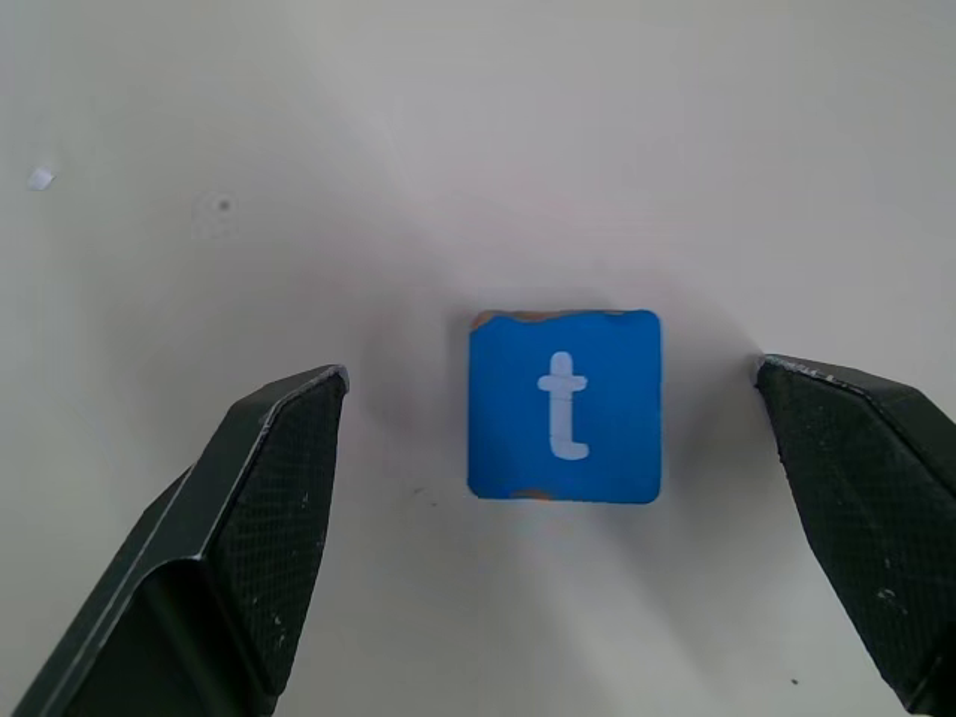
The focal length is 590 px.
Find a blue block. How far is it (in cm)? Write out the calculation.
Position in the image: (562, 384)
Edges: (469, 407), (660, 407)
Apparent span = 660 - 469 = 191 px
Physical span ~ 3.1 cm
Depth = focal length * physical span / apparent span = 590 * 3.1 / 191 = 9.6 cm
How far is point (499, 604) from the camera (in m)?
0.10
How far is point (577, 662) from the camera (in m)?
0.10
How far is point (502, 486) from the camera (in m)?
0.10
